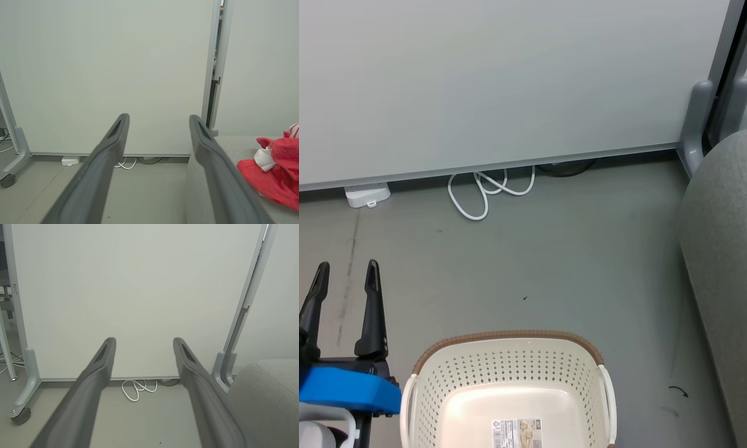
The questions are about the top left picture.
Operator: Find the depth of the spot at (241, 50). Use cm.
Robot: It's roughly 60.7 centimetres from the lens.
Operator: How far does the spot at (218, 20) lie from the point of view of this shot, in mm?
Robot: It's roughly 579 millimetres from the lens.
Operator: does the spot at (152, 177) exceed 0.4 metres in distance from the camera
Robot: Yes
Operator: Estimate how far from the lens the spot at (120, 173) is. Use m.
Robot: It's about 0.820 metres away.
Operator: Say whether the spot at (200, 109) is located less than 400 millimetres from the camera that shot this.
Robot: No
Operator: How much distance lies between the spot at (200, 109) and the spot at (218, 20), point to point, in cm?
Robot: Around 38.3 centimetres, point to point.
